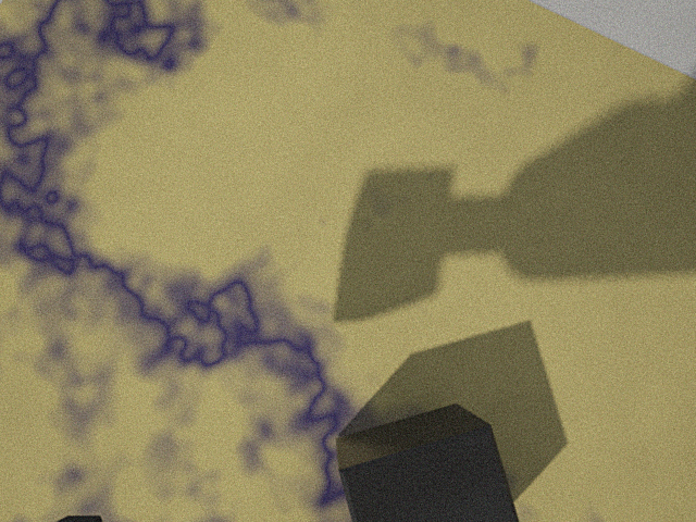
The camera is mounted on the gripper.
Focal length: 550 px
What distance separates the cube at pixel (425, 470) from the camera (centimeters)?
12.2 centimeters
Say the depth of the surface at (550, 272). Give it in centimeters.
16.4 centimeters
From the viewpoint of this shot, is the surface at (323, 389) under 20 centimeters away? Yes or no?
yes
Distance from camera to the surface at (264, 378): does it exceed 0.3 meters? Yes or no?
no
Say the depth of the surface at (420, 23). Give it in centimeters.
17.1 centimeters
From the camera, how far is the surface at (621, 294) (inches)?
6.5 inches
